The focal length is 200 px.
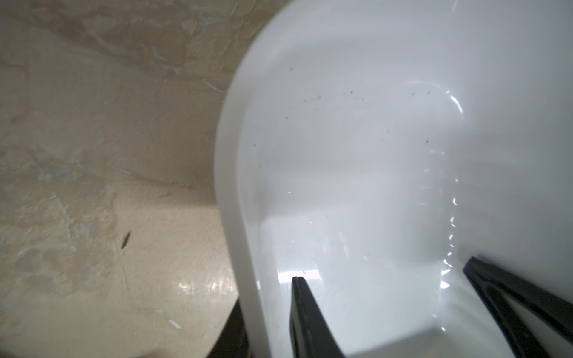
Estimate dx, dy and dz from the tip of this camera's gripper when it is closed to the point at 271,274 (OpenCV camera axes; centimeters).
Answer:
(-0.4, 0.9, 3.1)

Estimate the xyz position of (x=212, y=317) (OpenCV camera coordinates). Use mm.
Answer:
(-42, 89, 132)

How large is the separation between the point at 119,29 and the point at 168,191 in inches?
3.10

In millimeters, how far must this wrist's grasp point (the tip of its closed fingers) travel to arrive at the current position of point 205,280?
57

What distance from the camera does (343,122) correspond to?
0.118 metres

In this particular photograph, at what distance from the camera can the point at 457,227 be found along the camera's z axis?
13.5 cm

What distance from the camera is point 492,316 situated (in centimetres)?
11.7

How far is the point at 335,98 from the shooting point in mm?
113

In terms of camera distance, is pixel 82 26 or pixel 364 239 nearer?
pixel 82 26

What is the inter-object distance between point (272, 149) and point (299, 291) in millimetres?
69

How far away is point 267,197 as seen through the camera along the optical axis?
121 mm

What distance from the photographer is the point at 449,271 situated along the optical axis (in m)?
0.145

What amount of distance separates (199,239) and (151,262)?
3.0 cm

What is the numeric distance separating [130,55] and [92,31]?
19 millimetres

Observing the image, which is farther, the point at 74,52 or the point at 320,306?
the point at 320,306

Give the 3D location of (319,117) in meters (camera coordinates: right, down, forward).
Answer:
(0.024, -0.030, 0.115)

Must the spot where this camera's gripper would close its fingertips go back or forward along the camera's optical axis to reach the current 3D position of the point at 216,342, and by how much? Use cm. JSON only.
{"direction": "back", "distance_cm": 4.1}

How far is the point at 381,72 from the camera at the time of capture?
0.113m

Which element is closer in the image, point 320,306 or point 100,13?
point 100,13

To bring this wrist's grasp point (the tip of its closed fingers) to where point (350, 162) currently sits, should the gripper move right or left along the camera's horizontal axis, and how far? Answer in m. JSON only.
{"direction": "right", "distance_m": 0.045}

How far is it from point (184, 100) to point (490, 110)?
0.571 ft

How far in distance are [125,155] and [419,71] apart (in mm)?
170

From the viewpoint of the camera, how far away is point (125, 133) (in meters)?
0.104

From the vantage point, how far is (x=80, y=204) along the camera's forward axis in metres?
0.107

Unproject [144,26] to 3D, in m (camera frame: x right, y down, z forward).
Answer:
(-0.066, -0.069, 0.099)
